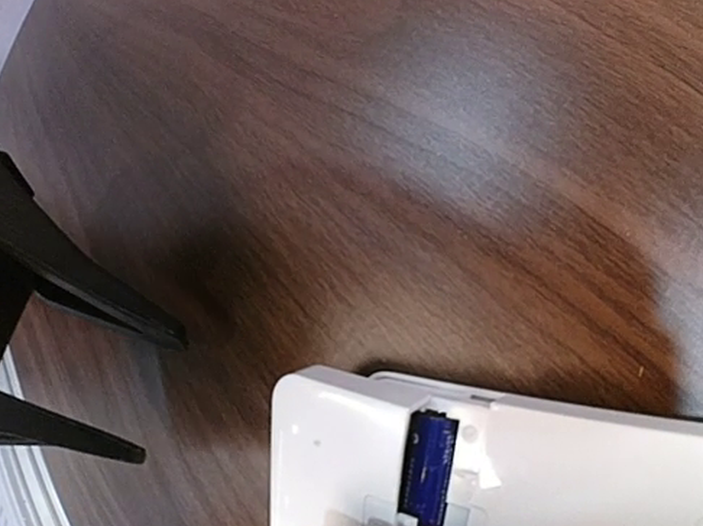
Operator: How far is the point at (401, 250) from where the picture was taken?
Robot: About 11.8 cm from the camera.
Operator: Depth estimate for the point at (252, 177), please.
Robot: Somewhere near 15.0 cm.
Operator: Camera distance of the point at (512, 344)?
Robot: I'd estimate 10.1 cm.
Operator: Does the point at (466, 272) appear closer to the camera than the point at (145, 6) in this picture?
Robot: Yes
